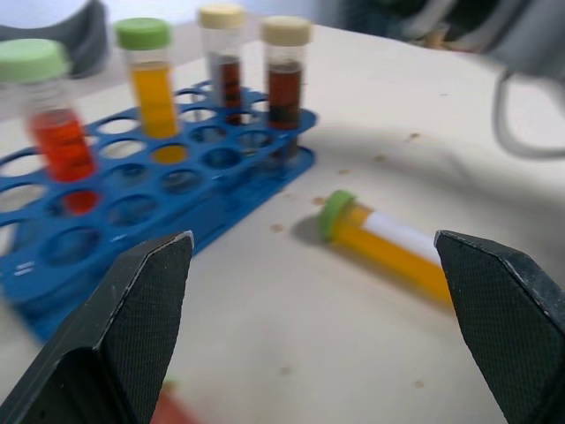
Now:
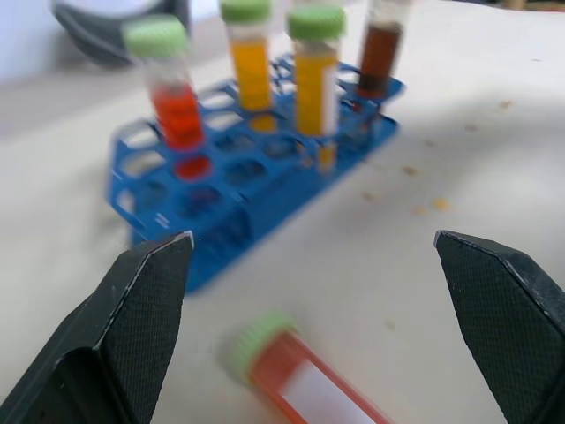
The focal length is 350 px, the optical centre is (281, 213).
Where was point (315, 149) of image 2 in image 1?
[219, 181]
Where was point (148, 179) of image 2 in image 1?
[19, 216]
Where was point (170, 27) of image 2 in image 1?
[45, 47]
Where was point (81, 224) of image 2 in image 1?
out of view
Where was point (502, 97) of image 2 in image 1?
[411, 129]
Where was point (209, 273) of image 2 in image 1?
hidden
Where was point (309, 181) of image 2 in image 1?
[214, 214]
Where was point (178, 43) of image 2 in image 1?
[55, 65]
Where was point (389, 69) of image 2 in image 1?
[298, 103]
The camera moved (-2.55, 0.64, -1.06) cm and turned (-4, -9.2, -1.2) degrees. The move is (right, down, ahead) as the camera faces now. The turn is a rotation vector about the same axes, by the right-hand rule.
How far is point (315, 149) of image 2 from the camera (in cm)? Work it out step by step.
In image 1: (219, 181)
Lens distortion: small
Without the rotation = (219, 181) rotated by (4, 9.2, 1.2) degrees = (276, 156)
Disparity in x = 276 − 315 = -39 px
Pixels from centre = 276 − 281 = -5 px
Depth = (focal length × move right − pixels from centre × move ahead) ÷ disparity = (350 × (-2.55) − (-5) × (-1.06)) ÷ (-39) = (-892.5 − 5.3) ÷ (-39) = -897.8 ÷ (-39) = 23.0 cm
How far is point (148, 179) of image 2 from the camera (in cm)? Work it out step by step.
In image 1: (19, 216)
Lens distortion: small
Without the rotation = (19, 216) rotated by (4, 9.2, 1.2) degrees = (98, 188)
Disparity in x = 98 − 148 = -50 px
Pixels from centre = 98 − 281 = -183 px
Depth = (focal length × move right − pixels from centre × move ahead) ÷ disparity = (350 × (-2.55) − (-183) × (-1.06)) ÷ (-50) = (-892.5 − 193.98) ÷ (-50) = -1086.48 ÷ (-50) = 21.7 cm
